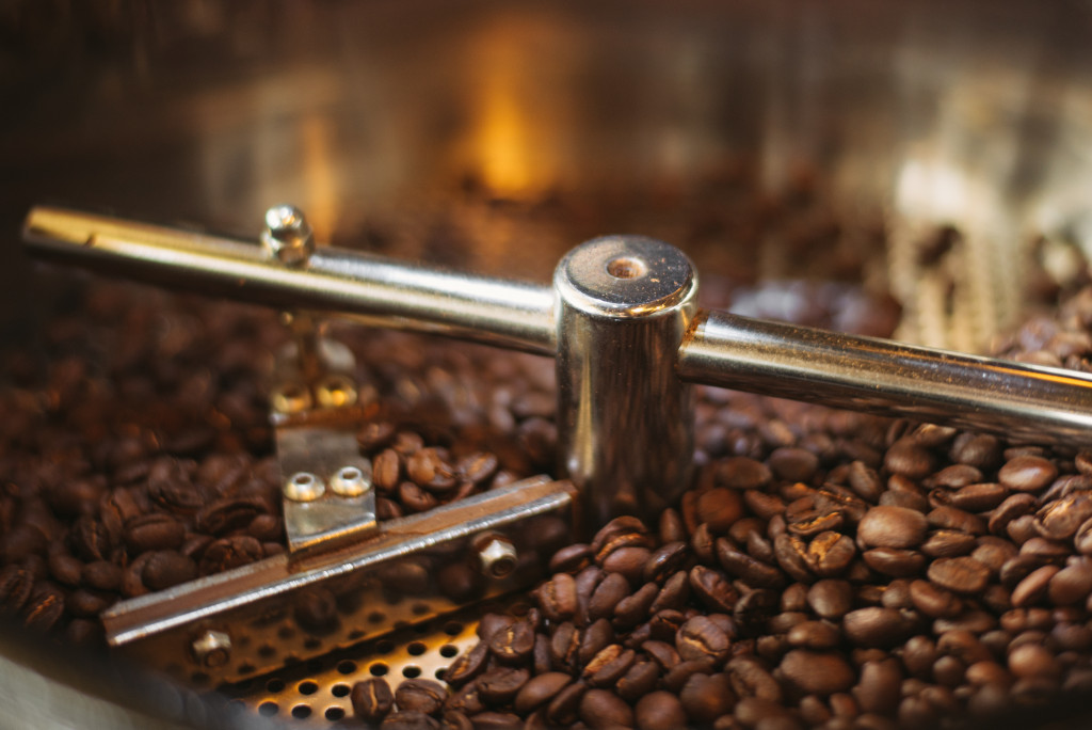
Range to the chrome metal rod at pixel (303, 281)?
26.3 centimeters
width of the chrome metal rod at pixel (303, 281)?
1.1 centimeters
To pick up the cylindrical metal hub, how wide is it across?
2.2 centimeters
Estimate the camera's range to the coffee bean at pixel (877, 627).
22.7 centimeters
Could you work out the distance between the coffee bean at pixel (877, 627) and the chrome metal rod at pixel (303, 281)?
11.7 centimeters
